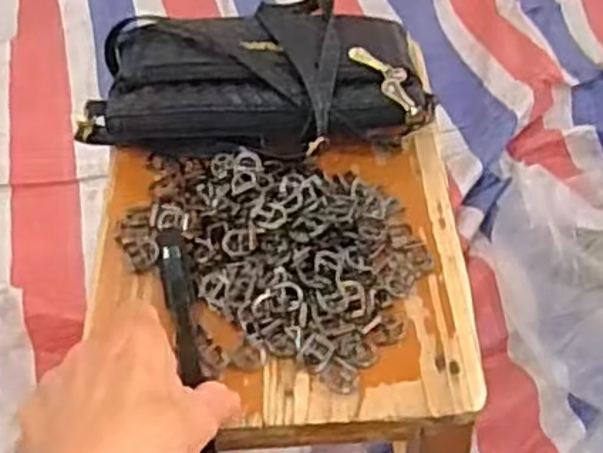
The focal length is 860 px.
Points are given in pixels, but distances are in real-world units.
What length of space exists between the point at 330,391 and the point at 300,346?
30 mm

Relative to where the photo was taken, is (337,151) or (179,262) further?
(337,151)

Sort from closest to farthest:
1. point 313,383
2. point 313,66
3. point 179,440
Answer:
1. point 179,440
2. point 313,383
3. point 313,66

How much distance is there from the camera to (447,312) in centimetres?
50.4

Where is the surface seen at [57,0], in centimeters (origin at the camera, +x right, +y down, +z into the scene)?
(-36.6, -34.1, 131.7)

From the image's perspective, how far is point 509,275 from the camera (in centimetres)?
93.1

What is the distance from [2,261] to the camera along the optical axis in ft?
3.323

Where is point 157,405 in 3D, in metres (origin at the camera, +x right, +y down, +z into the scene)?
(-0.062, 0.078, 0.382)

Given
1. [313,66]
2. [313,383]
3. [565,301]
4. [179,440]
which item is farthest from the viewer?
[565,301]

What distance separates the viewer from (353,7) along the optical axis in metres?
1.336

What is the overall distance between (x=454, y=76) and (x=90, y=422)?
952mm

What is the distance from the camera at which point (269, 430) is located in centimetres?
47.0

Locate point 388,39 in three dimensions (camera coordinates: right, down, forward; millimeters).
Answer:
(64, -135, 614)

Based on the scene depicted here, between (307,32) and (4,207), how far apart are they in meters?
0.615

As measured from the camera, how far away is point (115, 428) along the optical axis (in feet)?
1.189

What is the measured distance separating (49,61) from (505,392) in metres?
0.786

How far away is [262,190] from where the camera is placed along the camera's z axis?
1.758 ft

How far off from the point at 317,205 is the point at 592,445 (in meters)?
0.488

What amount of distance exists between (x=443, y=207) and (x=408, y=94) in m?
0.079

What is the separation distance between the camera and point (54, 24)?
128.5 centimetres

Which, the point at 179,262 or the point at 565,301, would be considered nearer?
the point at 179,262

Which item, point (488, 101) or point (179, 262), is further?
point (488, 101)

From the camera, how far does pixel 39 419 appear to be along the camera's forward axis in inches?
15.61
